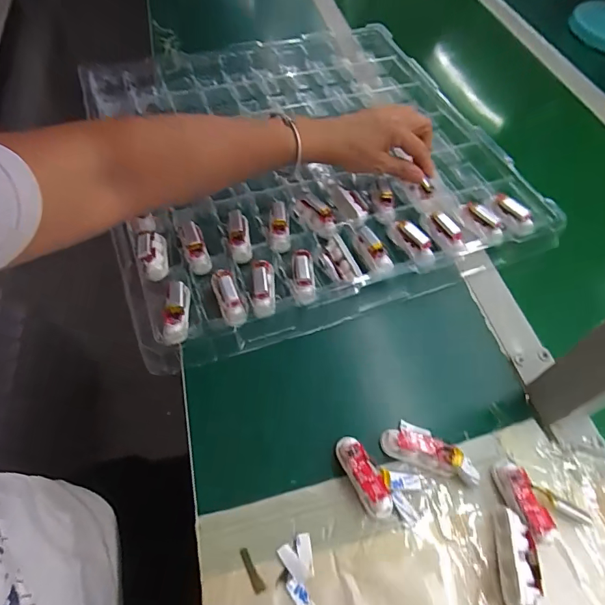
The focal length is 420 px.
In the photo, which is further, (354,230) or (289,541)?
(354,230)

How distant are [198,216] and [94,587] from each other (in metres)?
0.352

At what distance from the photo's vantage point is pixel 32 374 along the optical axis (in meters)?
1.004

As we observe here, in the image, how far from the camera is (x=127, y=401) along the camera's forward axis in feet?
3.437

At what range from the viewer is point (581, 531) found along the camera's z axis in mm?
320

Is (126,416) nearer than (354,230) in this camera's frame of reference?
No

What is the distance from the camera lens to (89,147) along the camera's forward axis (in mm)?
329

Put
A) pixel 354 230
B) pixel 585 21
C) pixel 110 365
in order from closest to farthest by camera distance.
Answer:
pixel 354 230 < pixel 585 21 < pixel 110 365

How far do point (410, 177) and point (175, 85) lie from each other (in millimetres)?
373

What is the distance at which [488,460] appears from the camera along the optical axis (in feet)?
1.156

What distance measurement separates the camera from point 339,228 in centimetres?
45.8

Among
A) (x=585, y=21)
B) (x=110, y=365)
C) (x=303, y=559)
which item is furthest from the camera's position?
(x=110, y=365)

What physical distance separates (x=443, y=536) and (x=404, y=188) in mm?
363

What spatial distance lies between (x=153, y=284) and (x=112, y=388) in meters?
0.738

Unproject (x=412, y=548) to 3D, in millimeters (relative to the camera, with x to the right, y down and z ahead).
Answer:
(80, 181, 311)

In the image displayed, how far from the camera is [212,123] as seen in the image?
37.6 cm

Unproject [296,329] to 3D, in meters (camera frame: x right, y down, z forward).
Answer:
(-0.005, 0.026, 0.403)

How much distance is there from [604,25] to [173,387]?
1159mm

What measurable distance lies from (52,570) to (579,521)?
0.414 m

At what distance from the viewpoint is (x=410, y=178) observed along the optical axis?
0.483 meters

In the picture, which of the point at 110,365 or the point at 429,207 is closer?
the point at 429,207

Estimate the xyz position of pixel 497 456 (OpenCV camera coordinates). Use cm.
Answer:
(16.3, 12.8, 35.4)

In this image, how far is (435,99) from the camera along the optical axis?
60.9 centimetres
